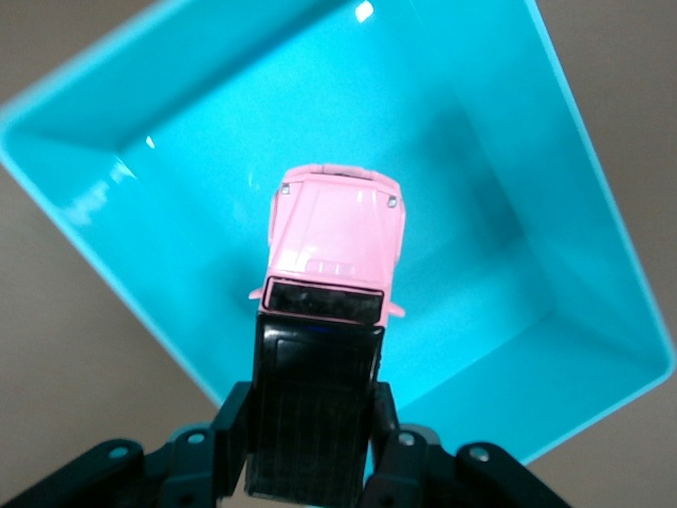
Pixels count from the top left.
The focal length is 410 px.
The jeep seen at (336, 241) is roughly 4.7 centimetres across.
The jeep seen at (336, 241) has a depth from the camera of 14.4 centimetres.
